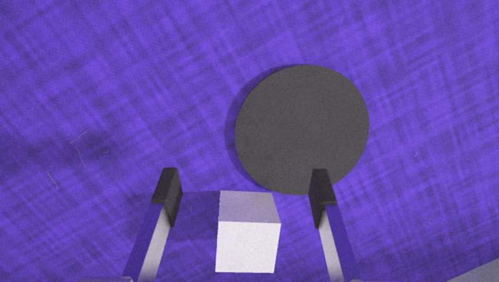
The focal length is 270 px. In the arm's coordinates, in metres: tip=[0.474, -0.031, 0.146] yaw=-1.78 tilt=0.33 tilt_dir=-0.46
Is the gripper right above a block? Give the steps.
Block: pixel (247, 232)
Going straight down, the gripper lands at: (240, 143)
Gap right in the picture ≈ 0.003 m
Gap up in the picture ≈ -0.045 m
Picture right, in the arm's axes = (cos(yaw), sin(yaw)) = (cos(-1.78), sin(-1.78)) = (-0.208, -0.978)
Picture up, in the arm's axes = (-sin(yaw), cos(yaw)) = (0.978, -0.208)
Move = gap right · picture right + gap up · picture up = 0.003 · (-0.208, -0.978) + (-0.045) · (0.978, -0.208) = (-0.045, 0.006) m
Goal = tip + move = (0.474, -0.031) + (-0.045, 0.006) = (0.429, -0.025) m
Distance to move = √((-0.045)² + 0.006²) = 0.045 m
Lined up (within 0.02 m)? 0.045 ≥ 0.02, so no
